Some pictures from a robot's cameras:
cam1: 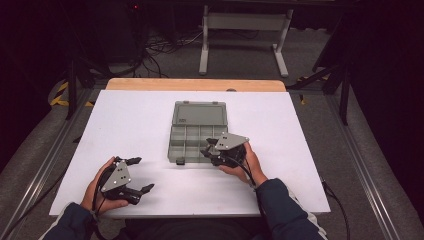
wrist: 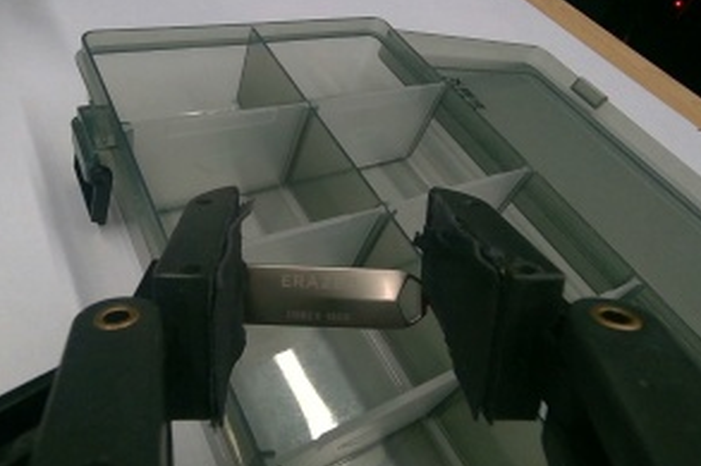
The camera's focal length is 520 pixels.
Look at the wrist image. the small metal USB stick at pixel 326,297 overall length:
3.0 cm
